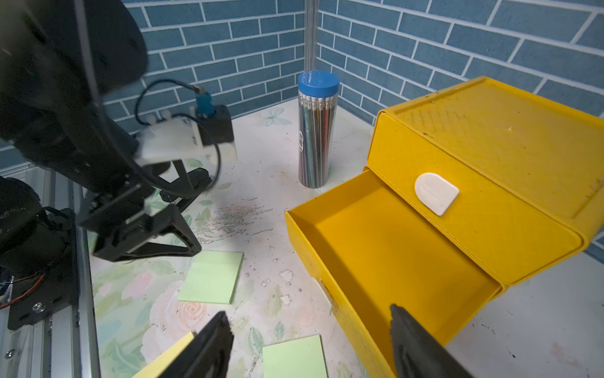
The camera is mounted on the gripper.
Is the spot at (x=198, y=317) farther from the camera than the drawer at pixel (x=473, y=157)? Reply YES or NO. YES.
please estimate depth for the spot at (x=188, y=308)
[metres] 0.311 metres.
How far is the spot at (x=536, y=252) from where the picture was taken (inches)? 6.4 inches.
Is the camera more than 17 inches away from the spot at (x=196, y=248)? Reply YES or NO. NO.
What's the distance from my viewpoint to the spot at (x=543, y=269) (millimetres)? 162 millimetres.
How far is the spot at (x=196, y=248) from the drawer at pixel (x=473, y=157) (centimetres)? 28.7 centimetres.
